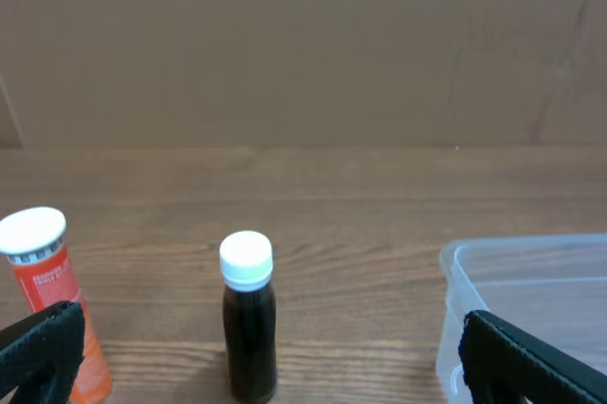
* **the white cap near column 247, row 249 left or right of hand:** Left
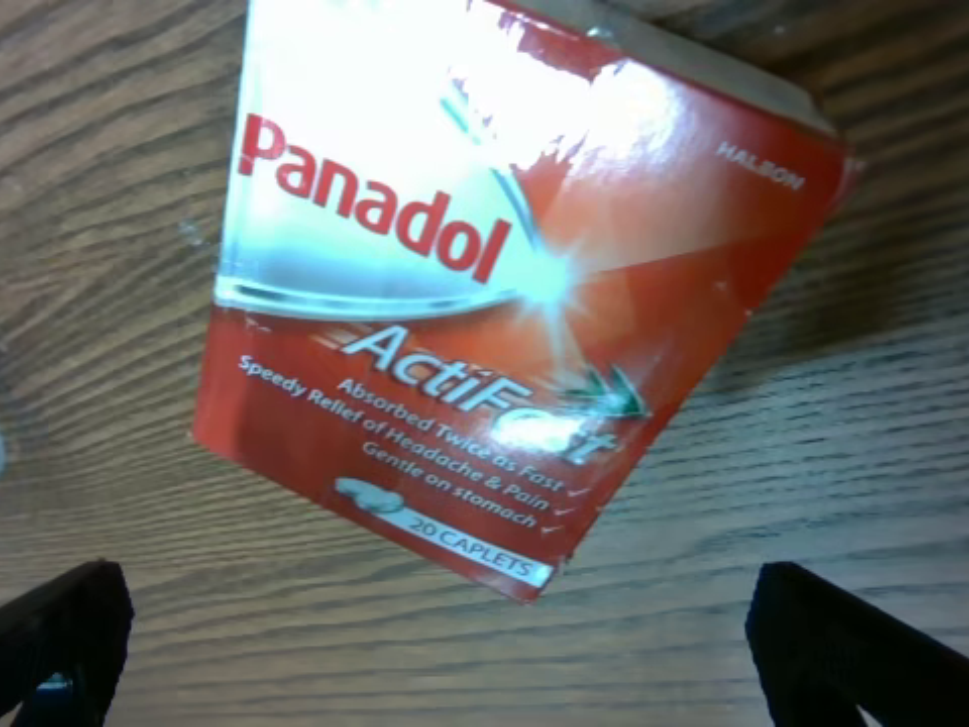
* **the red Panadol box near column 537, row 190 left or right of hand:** Right
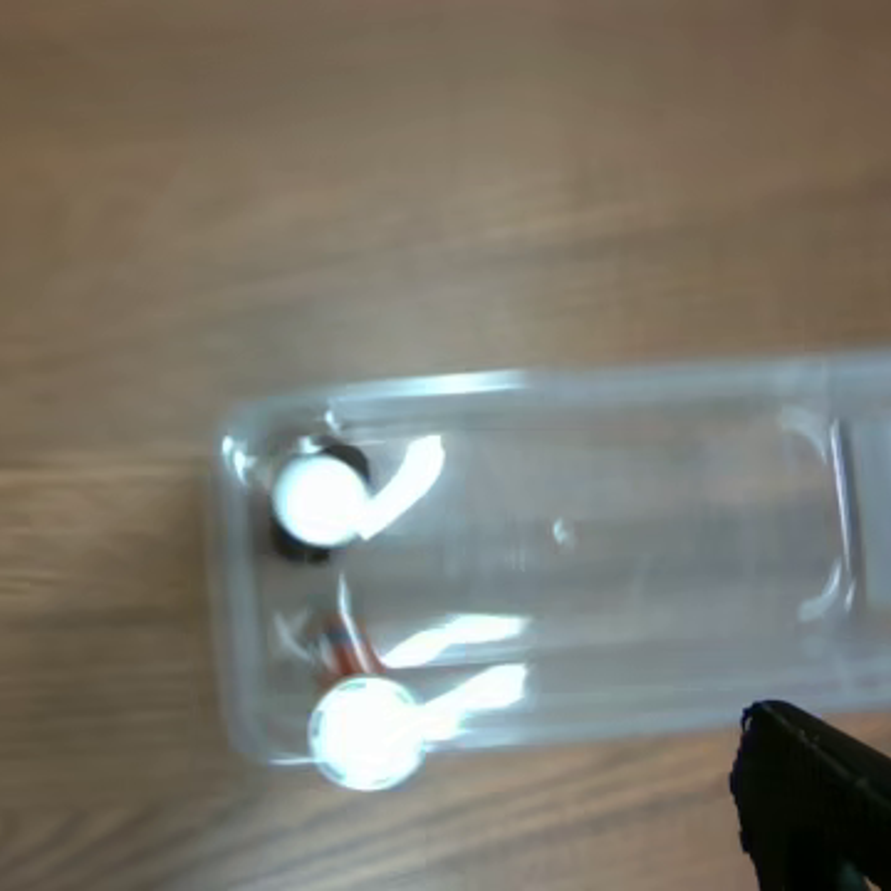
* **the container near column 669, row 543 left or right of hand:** Right
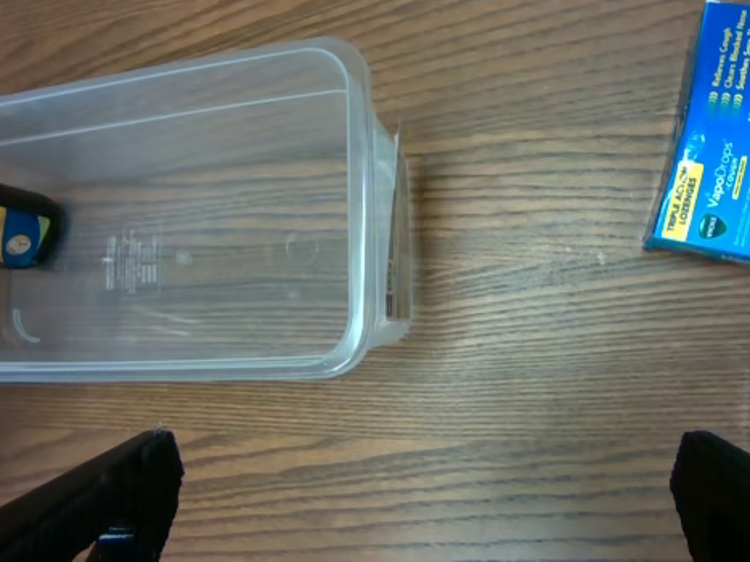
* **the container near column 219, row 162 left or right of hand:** Left
